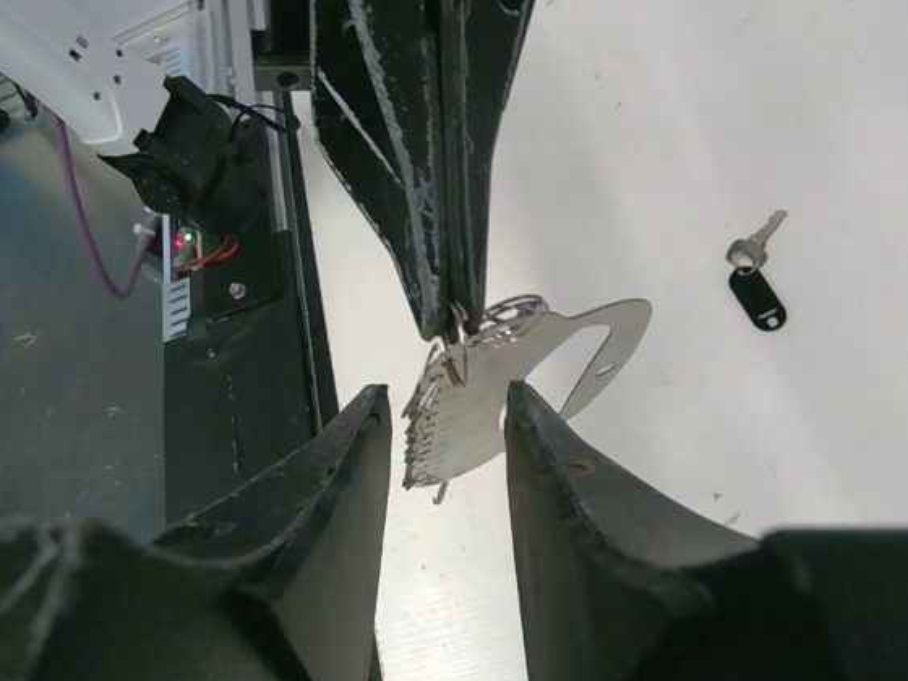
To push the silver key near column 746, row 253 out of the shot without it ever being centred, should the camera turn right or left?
left
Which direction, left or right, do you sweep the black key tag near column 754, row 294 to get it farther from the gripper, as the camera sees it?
right
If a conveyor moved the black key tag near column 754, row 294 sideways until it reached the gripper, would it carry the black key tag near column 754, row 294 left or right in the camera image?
left
